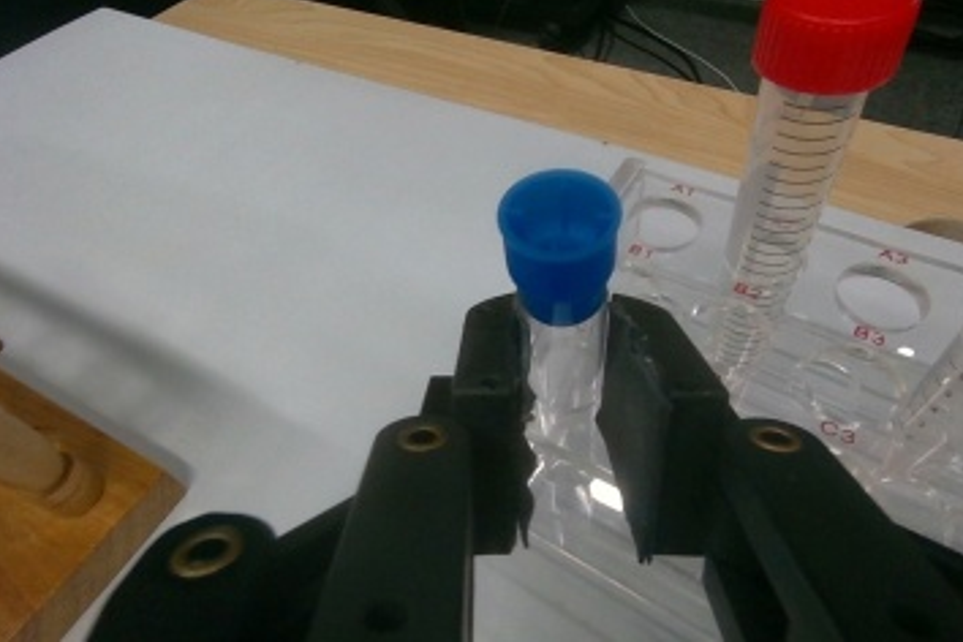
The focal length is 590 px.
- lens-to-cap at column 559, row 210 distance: 7.2 cm
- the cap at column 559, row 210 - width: 1.3 cm
